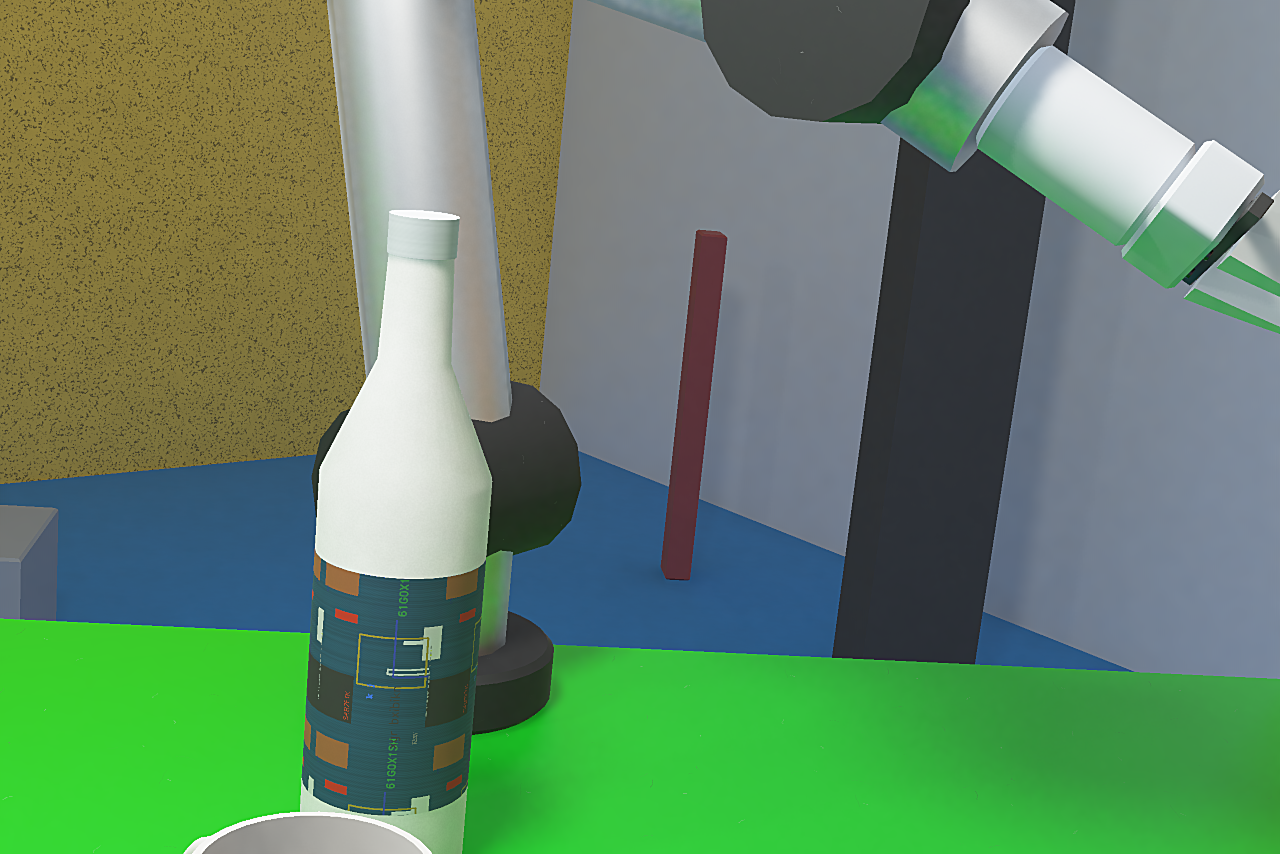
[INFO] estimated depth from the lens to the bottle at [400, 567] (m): 0.72
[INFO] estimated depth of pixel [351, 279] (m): 3.98
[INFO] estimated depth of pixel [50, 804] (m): 0.81
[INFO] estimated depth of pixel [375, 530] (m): 0.72
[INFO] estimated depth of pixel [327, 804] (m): 0.75
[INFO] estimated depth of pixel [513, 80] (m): 4.14
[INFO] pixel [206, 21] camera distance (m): 3.60
